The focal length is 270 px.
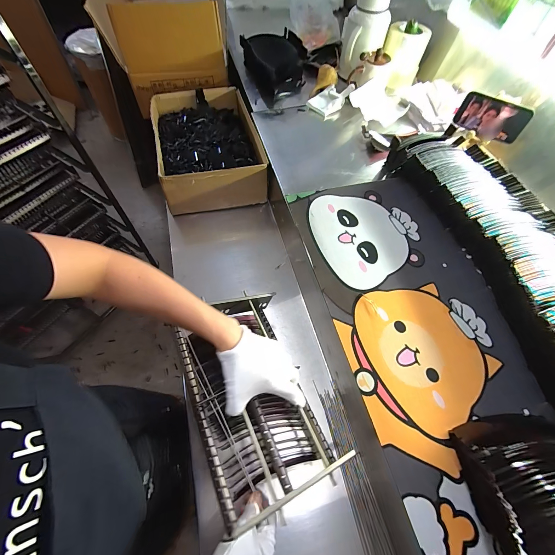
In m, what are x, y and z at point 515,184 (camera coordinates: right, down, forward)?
(0.522, -0.203, 0.593)

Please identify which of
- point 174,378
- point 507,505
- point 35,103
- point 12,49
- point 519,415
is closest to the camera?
point 507,505

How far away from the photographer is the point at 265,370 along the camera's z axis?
1.265ft

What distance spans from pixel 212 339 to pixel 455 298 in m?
0.458

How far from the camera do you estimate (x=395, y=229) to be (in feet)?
1.962

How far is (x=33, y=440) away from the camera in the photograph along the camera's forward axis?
20.3 cm

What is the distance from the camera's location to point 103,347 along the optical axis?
51.75 inches

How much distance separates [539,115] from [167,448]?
1.140 meters

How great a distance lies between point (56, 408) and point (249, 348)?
0.214 metres

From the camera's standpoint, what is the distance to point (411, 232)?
0.599 metres

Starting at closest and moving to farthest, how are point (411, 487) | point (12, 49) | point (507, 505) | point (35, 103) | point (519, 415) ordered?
point (507, 505) < point (411, 487) < point (519, 415) < point (12, 49) < point (35, 103)

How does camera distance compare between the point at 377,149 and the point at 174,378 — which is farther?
the point at 174,378

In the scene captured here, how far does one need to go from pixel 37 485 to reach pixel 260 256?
57.1 centimetres

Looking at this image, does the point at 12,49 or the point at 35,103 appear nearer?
the point at 12,49

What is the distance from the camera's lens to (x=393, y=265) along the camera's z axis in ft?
1.797

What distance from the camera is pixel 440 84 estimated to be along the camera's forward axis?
851 mm

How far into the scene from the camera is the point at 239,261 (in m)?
0.704

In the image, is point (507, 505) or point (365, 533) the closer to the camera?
point (507, 505)

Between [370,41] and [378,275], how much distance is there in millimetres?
792

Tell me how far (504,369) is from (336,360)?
286 mm

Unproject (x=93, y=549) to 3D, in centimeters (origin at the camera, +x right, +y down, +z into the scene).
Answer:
(-15.6, 23.1, 23.0)

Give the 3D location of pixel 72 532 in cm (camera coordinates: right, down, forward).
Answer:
(-16.2, 20.1, 21.4)

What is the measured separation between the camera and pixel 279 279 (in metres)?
0.692
